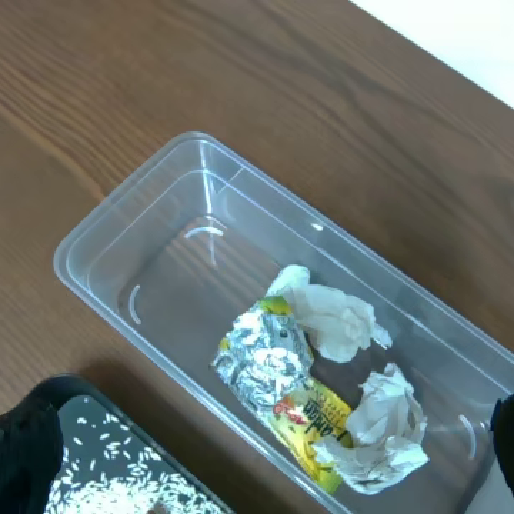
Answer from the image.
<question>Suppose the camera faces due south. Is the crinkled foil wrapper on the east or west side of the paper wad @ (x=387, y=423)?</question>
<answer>east</answer>
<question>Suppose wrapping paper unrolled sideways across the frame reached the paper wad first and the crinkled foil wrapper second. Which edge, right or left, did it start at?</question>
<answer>right</answer>
